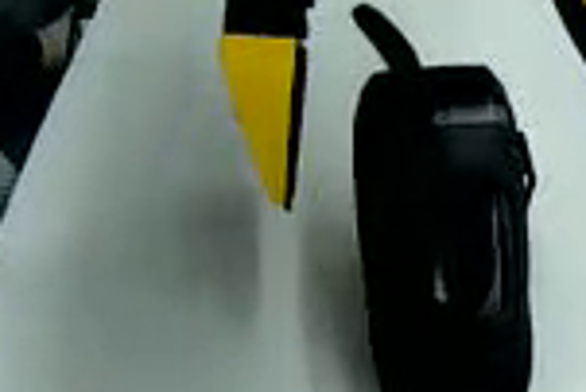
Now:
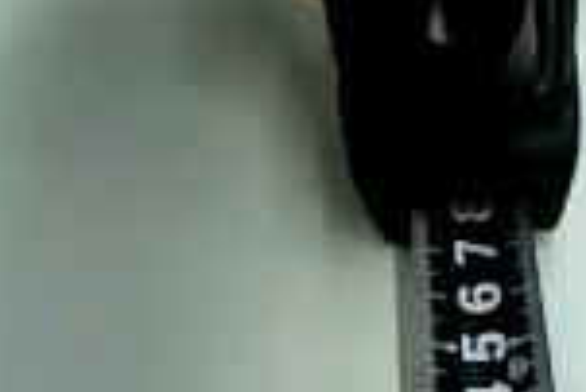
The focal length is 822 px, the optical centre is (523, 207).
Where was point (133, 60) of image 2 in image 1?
[184, 285]
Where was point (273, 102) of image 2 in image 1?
[301, 304]
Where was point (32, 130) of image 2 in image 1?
[106, 337]
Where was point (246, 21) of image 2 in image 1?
[272, 257]
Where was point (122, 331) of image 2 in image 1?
out of view
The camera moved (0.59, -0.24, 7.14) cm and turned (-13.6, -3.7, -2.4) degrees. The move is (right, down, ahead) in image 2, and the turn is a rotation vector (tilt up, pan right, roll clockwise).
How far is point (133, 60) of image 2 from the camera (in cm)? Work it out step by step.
In image 1: (184, 285)
Lens distortion: too large to triangulate
Depth by eye ~ 20.6 cm
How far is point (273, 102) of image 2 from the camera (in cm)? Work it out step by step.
In image 1: (301, 304)
Lens distortion: too large to triangulate
Depth by eye ~ 19.4 cm
